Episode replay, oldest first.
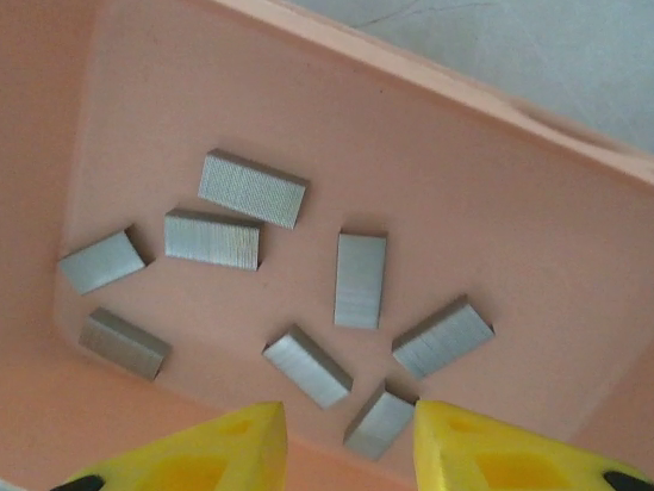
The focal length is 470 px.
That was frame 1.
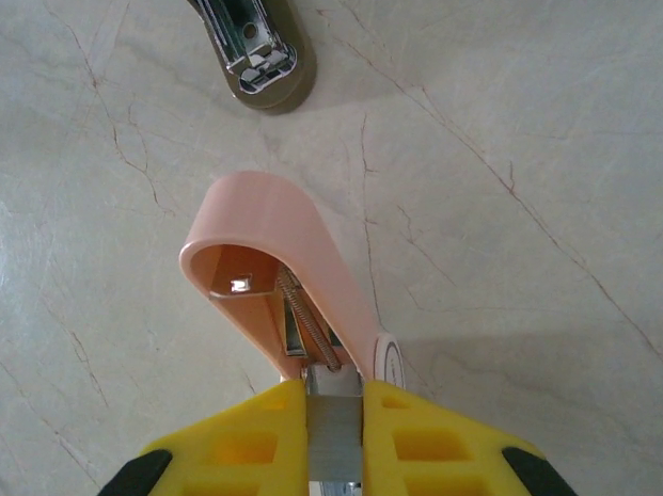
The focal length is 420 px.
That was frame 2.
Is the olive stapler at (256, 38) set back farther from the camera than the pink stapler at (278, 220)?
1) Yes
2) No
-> 1
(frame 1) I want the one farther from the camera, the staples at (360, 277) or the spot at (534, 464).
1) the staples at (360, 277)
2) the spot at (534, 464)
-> 1
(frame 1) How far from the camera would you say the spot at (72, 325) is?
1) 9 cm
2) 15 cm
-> 2
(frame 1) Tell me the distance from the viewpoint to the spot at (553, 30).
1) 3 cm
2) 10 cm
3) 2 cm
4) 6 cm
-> 2
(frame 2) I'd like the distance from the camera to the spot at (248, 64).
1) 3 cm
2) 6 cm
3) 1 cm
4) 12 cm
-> 4
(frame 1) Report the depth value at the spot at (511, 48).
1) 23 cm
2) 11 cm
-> 2
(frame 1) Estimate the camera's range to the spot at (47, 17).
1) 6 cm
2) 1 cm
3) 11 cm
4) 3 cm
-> 3
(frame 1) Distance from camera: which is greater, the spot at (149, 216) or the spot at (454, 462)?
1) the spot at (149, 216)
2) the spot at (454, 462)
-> 1
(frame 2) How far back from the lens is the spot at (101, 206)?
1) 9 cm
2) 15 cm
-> 2
